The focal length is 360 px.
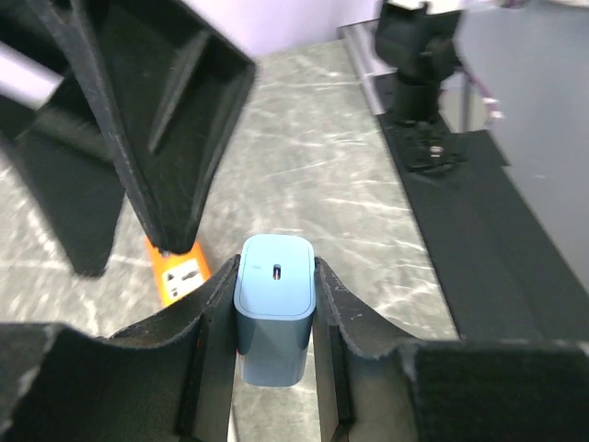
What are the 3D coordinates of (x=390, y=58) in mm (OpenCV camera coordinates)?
(107, -181, 394)

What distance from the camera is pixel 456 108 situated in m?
0.478

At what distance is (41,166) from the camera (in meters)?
0.164

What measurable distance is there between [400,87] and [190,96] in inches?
14.29

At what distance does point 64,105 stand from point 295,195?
285mm

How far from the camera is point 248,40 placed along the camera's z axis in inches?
25.88

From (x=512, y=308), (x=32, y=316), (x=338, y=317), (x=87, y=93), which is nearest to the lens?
(x=338, y=317)

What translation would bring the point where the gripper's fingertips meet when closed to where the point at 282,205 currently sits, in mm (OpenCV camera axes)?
(-6, -38, 277)

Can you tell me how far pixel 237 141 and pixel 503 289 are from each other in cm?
37.2

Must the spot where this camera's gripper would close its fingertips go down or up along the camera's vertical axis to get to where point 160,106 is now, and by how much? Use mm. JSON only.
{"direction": "up", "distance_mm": 57}

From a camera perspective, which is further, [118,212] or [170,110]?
[118,212]

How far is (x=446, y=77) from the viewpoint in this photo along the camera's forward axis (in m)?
0.391

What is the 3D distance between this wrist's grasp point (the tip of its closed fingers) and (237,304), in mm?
37

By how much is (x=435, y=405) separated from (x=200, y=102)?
0.129 m

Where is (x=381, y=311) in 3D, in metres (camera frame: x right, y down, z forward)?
(0.081, 0.082, 0.333)

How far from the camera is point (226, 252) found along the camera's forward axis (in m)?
0.397

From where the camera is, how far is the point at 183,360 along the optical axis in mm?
64

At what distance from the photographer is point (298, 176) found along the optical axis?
1.481 feet

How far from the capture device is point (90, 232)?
175mm

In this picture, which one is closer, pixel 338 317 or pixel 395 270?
pixel 338 317

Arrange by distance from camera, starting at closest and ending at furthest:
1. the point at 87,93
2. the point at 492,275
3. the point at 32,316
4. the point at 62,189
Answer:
the point at 87,93 → the point at 62,189 → the point at 492,275 → the point at 32,316

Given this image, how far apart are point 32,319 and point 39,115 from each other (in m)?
0.305

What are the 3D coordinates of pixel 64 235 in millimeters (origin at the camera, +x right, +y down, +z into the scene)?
(-106, 6, 166)

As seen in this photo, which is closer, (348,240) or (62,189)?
(62,189)

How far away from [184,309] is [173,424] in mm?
29

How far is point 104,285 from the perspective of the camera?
1.293 feet

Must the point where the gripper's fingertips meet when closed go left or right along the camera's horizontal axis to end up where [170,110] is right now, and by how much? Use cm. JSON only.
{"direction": "left", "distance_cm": 3.6}
